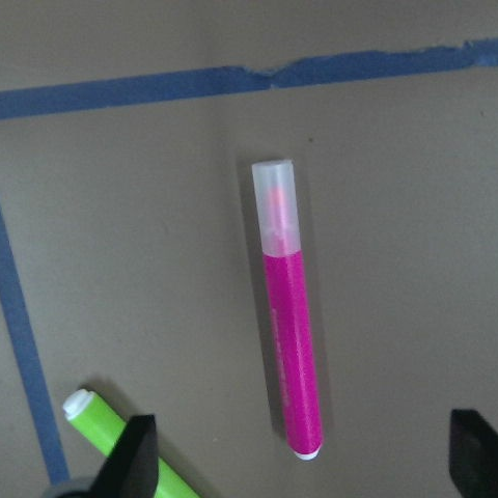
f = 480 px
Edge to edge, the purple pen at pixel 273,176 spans 1.5 cm.
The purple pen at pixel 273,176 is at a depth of 17.9 cm.
